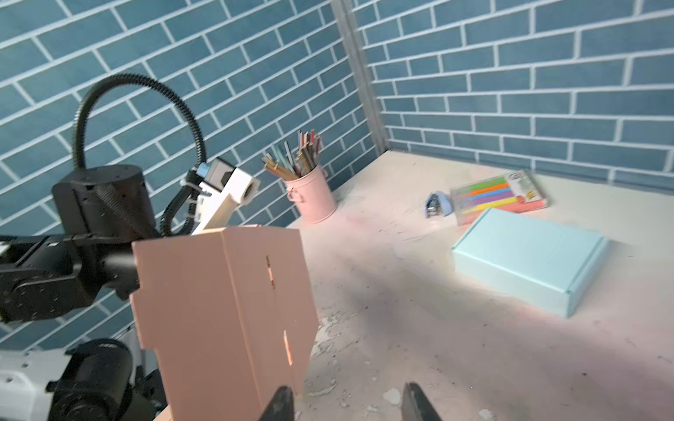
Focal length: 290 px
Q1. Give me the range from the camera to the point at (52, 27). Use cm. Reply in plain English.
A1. Close to 51.8cm.

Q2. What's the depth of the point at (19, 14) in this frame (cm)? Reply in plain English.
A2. Somewhere near 49.7cm.

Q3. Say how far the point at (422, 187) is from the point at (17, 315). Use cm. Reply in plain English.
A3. Looks like 64.6cm.

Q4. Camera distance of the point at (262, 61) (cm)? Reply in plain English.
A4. Around 71.6cm.

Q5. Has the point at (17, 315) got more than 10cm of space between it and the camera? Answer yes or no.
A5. Yes.

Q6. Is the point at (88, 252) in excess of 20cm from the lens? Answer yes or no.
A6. Yes.

